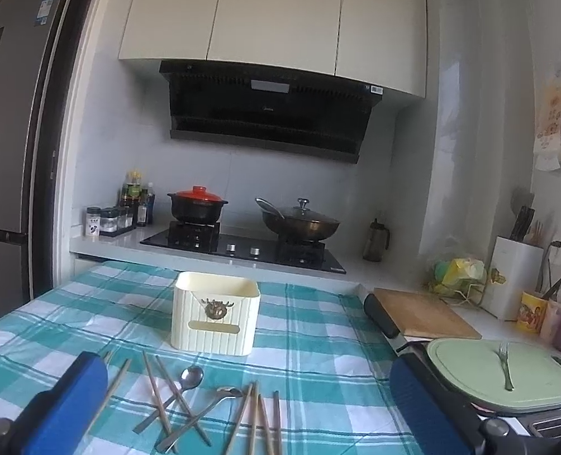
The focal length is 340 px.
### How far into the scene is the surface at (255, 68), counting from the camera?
1.211 m

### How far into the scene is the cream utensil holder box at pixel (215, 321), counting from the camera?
0.604 m

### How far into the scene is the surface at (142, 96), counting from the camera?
1.512 m

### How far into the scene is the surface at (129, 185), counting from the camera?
1.465 m

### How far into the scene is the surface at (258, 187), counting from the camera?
1.630 m

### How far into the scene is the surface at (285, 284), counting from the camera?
1.097 m

